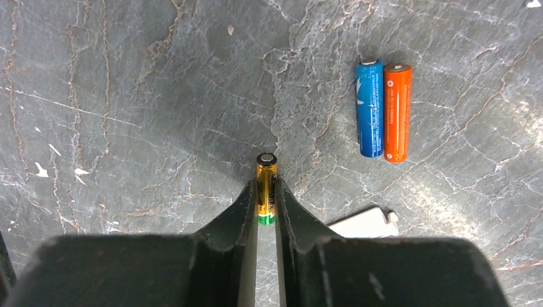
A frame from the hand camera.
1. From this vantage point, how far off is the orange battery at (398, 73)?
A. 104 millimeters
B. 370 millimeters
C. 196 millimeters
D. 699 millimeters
A. 104 millimeters
